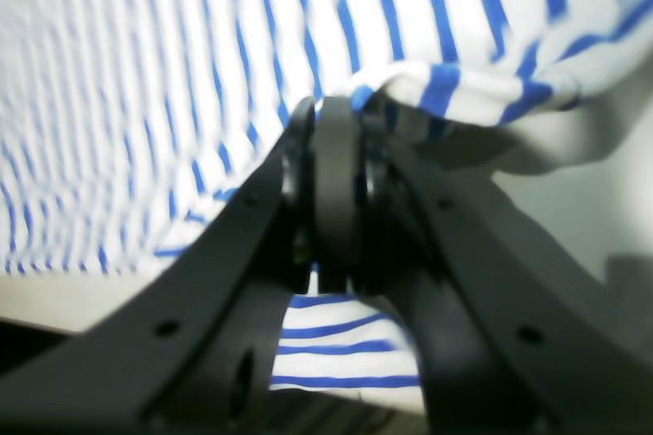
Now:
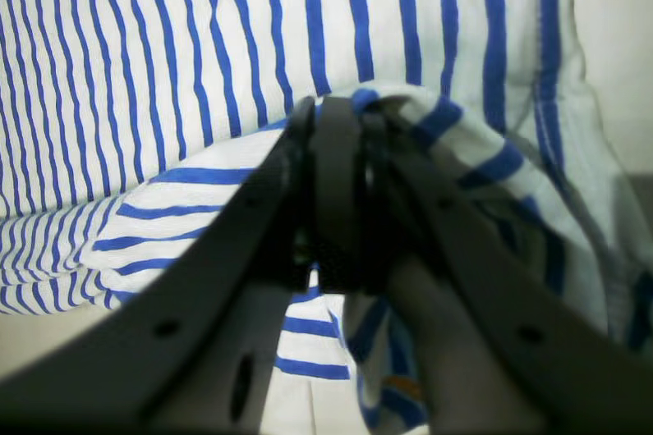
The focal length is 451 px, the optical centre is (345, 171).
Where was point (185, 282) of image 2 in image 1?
on the gripper
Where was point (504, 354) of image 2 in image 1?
on the gripper
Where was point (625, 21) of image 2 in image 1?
out of view
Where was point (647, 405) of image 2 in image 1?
on the gripper
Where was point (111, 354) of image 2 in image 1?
on the gripper
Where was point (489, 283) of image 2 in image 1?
on the gripper
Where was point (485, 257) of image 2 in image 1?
on the gripper
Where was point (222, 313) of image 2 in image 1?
on the gripper
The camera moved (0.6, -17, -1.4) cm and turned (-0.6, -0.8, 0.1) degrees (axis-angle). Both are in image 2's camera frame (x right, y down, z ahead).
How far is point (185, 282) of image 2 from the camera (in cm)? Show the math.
Same point in image 1: it moves with the camera, so can't triangulate
Depth by eye ≈ 6.6 cm
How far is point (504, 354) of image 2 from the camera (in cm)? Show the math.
Same point in image 1: it moves with the camera, so can't triangulate
Depth by eye ≈ 5.5 cm
